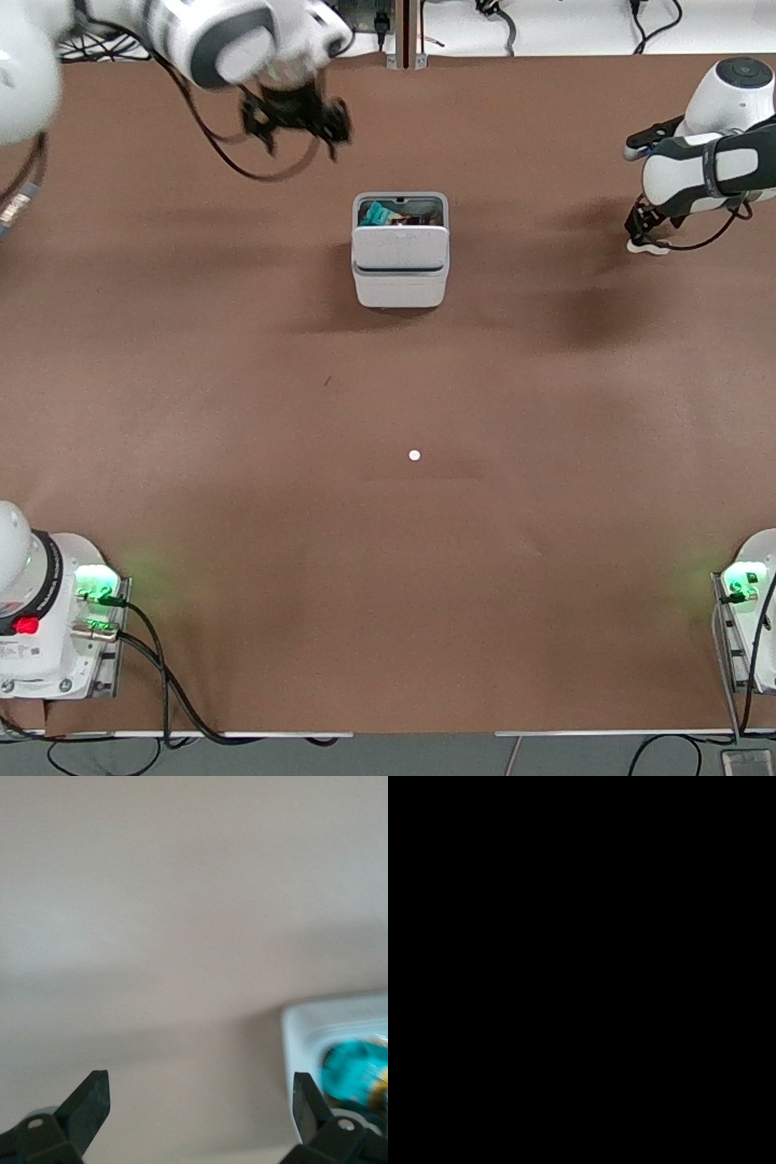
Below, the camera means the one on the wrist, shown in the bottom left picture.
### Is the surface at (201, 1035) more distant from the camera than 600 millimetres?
No.

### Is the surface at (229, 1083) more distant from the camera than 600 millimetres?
No.

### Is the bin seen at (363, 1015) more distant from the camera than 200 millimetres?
Yes.

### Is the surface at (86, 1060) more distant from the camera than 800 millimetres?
No.

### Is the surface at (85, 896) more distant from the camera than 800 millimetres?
No.

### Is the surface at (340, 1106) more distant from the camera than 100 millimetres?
Yes.

